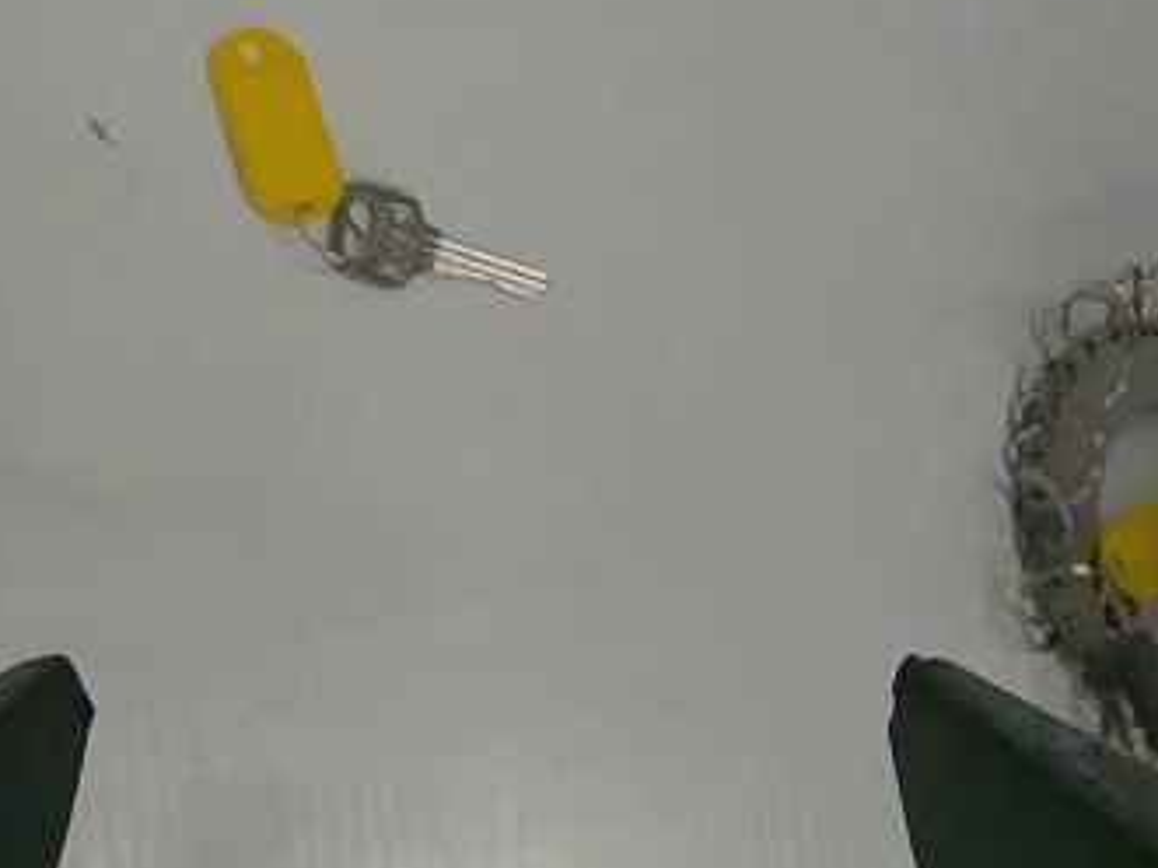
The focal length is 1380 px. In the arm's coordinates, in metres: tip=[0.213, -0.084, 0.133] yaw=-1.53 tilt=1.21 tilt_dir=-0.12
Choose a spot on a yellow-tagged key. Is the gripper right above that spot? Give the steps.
Yellow-tagged key: at (288, 138)
Where the gripper would land: (235, 797)
Gap right in the picture ≈ 0.003 m
Gap up in the picture ≈ 0.142 m
Picture right, in the arm's axes = (cos(yaw), sin(yaw)) = (cos(-1.53), sin(-1.53)) = (0.041, -0.999)
Picture up, in the arm's axes = (-sin(yaw), cos(yaw)) = (0.999, 0.041)
Move = gap right · picture right + gap up · picture up = 0.003 · (0.041, -0.999) + 0.142 · (0.999, 0.041) = (0.142, 0.003) m
Goal = tip + move = (0.213, -0.084) + (0.142, 0.003) = (0.355, -0.081) m
Distance to move = √(0.142² + 0.003²) = 0.142 m
Lined up (within 0.02 m)? 0.142 ≥ 0.02, so no
